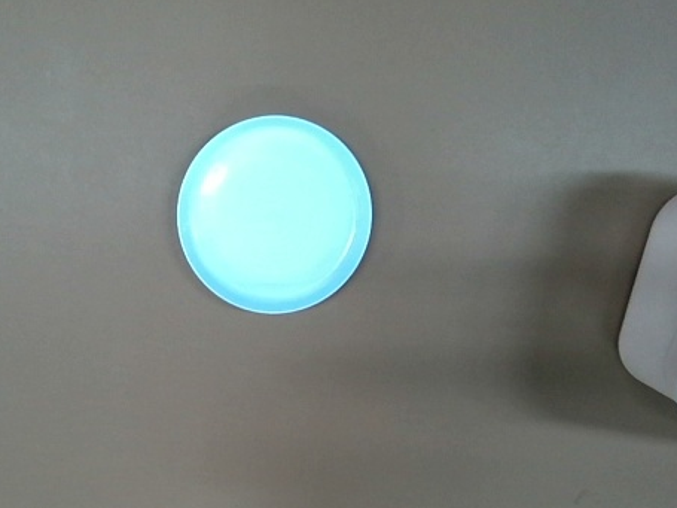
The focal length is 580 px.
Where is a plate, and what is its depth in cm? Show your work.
Position in the image: (276, 192)
Edge pixels: (274, 116), (274, 313)
Size in pixels = 313 - 116 = 197 px
Actual size: about 18.4 cm
Distance from the camera = focal length * actual size / size in pixels = 580 * 18.4 / 197 = 54.2 cm
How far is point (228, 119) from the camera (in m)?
0.546
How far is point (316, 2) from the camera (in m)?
0.521
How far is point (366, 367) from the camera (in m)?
0.596
